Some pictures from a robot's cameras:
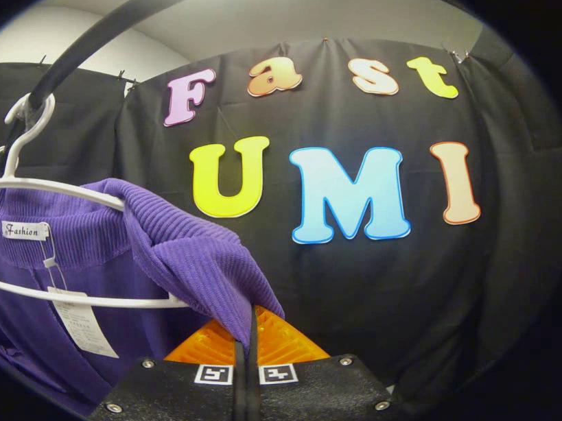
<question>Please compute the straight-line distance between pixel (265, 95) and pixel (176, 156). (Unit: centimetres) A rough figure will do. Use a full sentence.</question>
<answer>The actual distance between pixel (265, 95) and pixel (176, 156) is close to 44 centimetres.</answer>
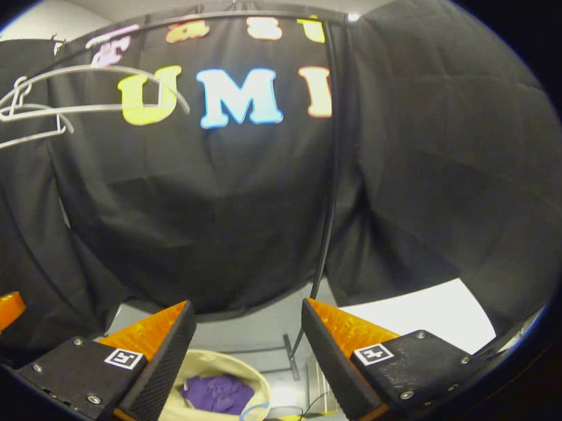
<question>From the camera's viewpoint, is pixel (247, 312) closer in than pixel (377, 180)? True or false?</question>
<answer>False</answer>
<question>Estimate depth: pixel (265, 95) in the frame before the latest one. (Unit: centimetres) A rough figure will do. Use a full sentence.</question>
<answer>Pixel (265, 95) in the frame before the latest one appears at a camera distance of 73 centimetres.</answer>
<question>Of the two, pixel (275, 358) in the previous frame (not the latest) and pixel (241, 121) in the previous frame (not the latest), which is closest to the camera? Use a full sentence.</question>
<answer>Of pixel (275, 358) in the previous frame (not the latest) and pixel (241, 121) in the previous frame (not the latest), nearest the camera position is pixel (275, 358) in the previous frame (not the latest).</answer>
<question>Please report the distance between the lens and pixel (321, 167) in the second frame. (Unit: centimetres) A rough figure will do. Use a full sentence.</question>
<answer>Pixel (321, 167) in the second frame is at a depth of 98 centimetres.</answer>
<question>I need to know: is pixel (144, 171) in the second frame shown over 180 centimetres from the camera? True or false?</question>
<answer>False</answer>
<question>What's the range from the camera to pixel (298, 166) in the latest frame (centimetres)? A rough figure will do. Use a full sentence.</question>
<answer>Pixel (298, 166) in the latest frame lies at roughly 93 centimetres from the camera.</answer>
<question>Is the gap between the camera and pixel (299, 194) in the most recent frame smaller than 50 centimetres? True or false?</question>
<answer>False</answer>
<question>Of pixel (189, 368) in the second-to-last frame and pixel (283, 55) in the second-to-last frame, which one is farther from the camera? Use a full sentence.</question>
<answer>Of pixel (283, 55) in the second-to-last frame and pixel (189, 368) in the second-to-last frame, the more remote from the camera is pixel (283, 55) in the second-to-last frame.</answer>
